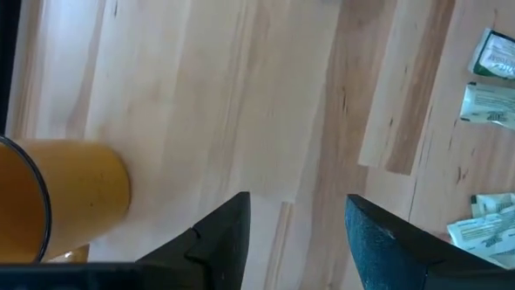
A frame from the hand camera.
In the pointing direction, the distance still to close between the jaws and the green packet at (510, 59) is 14 centimeters.
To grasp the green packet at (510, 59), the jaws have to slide right.
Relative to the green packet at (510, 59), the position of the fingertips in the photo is lower.
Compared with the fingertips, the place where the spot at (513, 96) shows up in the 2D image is higher.
